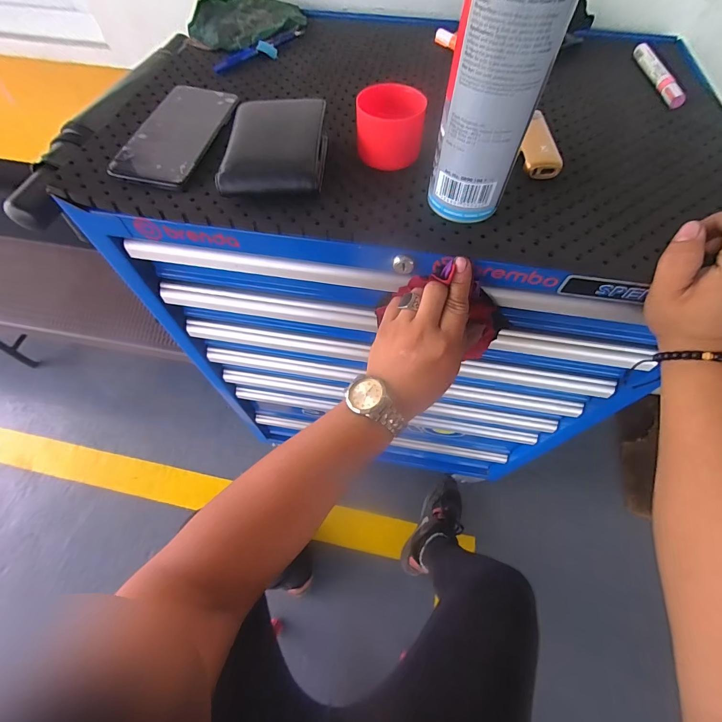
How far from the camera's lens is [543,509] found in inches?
41.06

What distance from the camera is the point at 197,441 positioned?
1.21 meters

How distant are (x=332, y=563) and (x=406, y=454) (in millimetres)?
373

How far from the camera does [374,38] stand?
48.6 centimetres

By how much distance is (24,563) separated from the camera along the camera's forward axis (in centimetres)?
106.6

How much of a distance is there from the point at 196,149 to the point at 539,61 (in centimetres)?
30.5

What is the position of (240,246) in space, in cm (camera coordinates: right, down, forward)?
(-11.6, -11.1, 33.8)

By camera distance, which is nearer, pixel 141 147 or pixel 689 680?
pixel 689 680

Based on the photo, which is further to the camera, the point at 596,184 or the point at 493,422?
the point at 493,422

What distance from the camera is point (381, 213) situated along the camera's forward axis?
1.049 ft

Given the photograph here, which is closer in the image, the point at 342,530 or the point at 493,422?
the point at 493,422

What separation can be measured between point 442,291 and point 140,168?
30.6 centimetres

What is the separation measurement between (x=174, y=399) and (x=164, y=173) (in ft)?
3.43

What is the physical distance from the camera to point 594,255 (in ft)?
0.98

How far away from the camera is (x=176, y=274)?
1.501ft

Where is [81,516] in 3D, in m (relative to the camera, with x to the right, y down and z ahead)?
(-0.884, 0.490, 1.111)

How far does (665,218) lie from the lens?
31.7cm

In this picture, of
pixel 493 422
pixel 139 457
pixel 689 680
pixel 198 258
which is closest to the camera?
pixel 689 680

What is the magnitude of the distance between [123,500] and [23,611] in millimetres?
406

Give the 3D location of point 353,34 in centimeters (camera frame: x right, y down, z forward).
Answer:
(-1.0, -46.0, 49.5)

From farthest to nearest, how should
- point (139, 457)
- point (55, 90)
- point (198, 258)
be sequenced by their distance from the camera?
point (55, 90) > point (139, 457) > point (198, 258)

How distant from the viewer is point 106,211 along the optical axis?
1.075 feet

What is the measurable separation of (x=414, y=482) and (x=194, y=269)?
2.785 ft
